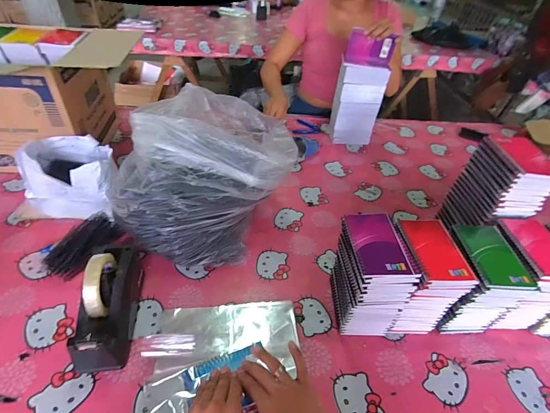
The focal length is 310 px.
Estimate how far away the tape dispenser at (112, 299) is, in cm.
55.1
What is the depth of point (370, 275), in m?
0.529
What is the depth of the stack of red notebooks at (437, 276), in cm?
59.5
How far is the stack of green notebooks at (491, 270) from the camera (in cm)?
59.6
